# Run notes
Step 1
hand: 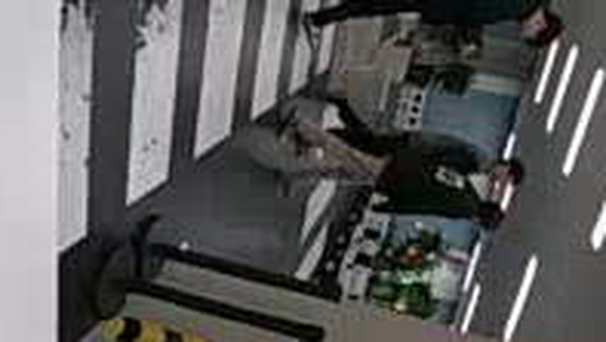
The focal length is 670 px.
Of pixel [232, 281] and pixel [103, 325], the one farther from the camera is pixel [232, 281].
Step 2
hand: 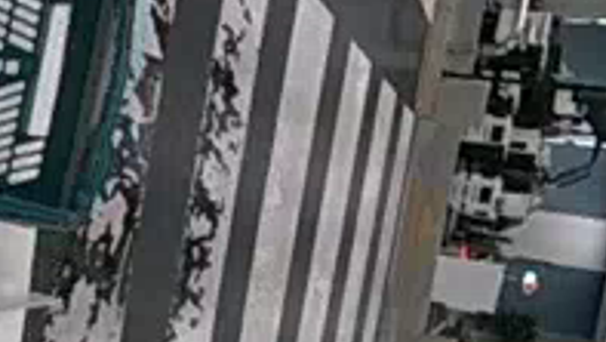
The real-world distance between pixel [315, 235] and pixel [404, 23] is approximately 2.10 metres.
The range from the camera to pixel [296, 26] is 3.25 metres.
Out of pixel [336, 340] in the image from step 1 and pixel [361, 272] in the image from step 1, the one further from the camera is pixel [361, 272] in the image from step 1.
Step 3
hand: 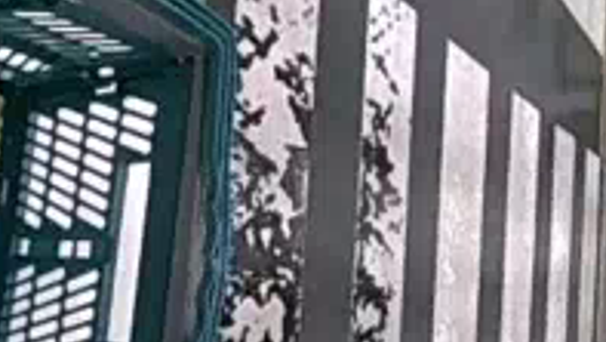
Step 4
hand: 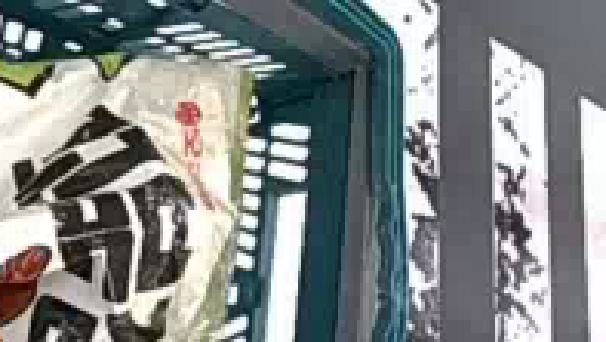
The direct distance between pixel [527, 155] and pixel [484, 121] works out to 0.30 metres.
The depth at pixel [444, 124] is 2.14 metres.
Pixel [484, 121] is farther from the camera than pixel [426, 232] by 0.36 metres.
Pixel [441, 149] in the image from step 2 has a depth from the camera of 7.37 metres.
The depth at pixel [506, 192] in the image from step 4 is 2.39 metres.
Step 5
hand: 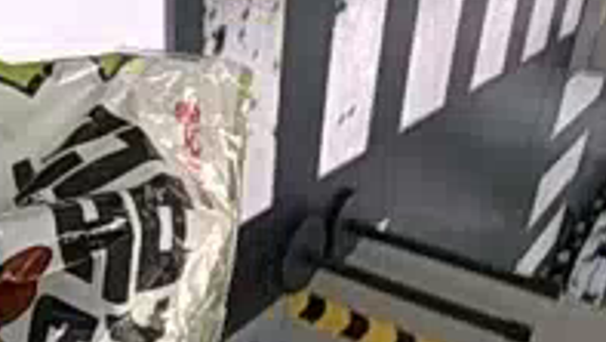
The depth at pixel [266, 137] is 2.26 metres.
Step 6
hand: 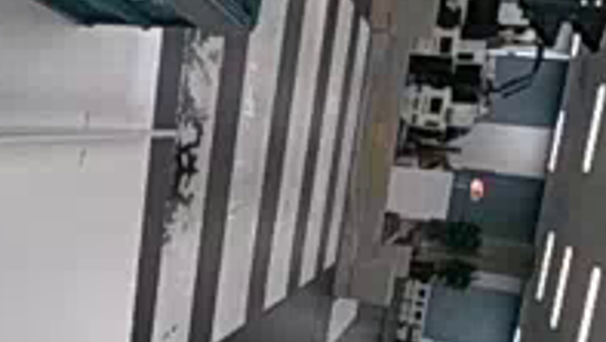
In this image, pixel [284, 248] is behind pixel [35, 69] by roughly 4.07 metres.
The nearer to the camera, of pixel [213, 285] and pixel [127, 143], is pixel [127, 143].
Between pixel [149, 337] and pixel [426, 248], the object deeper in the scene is pixel [426, 248].
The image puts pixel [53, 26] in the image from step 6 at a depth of 0.55 metres.
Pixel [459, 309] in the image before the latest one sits 2.34 metres from the camera.
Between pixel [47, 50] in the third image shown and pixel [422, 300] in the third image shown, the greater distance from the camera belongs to pixel [422, 300] in the third image shown.
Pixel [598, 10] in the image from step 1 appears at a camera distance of 9.62 metres.
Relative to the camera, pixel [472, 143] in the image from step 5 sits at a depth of 4.39 metres.
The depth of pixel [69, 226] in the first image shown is 2.22 metres.
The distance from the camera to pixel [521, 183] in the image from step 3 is 4.00 metres.
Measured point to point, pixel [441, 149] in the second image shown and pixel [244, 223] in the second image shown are 4.71 metres apart.
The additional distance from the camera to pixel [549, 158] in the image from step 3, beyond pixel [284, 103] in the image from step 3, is 2.50 metres.
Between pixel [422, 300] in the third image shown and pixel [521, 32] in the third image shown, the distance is 1.89 metres.
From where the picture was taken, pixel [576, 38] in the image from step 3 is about 5.17 metres away.
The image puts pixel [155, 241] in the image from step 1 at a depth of 3.01 metres.
